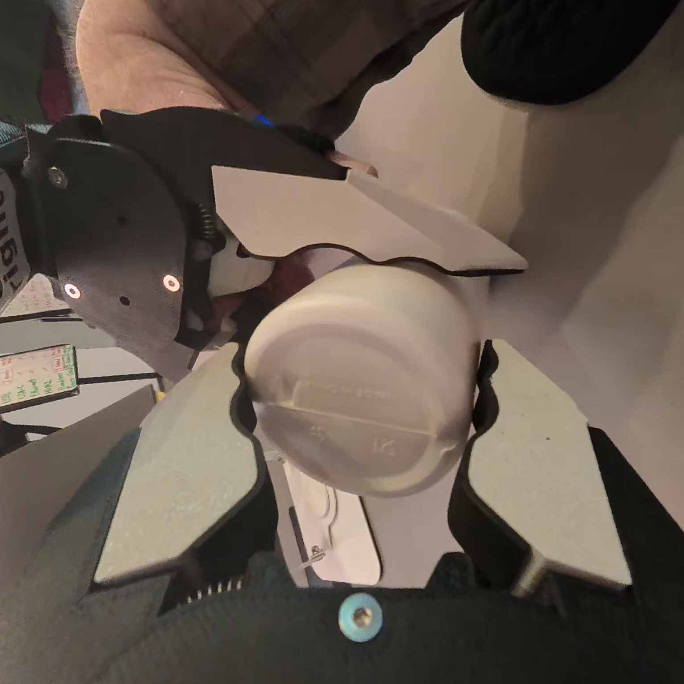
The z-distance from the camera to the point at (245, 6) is 15 centimetres.
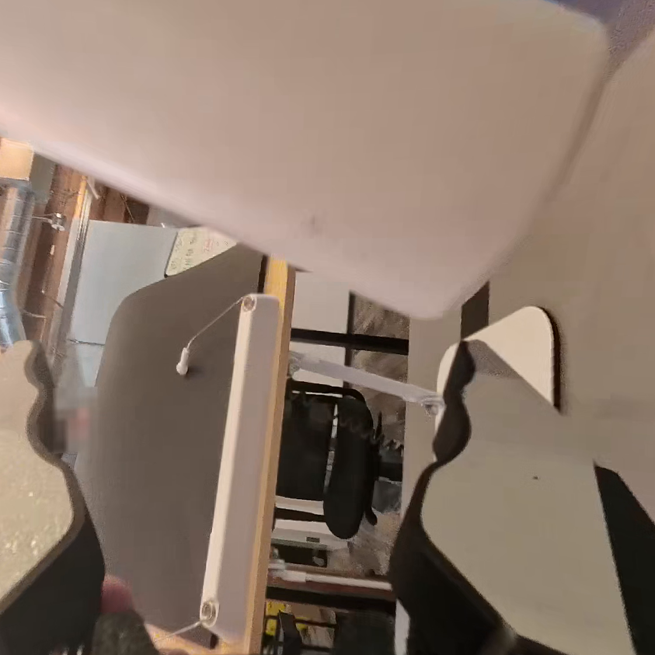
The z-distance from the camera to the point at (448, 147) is 9 centimetres.
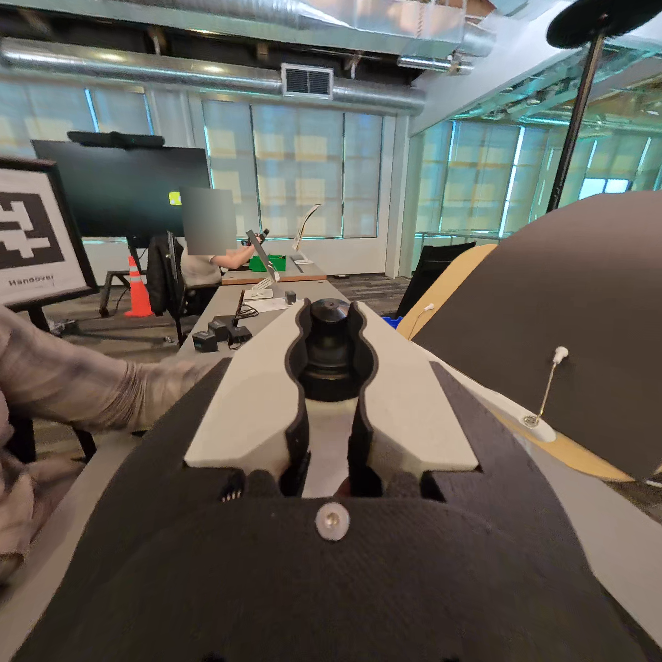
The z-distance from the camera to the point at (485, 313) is 39 centimetres.
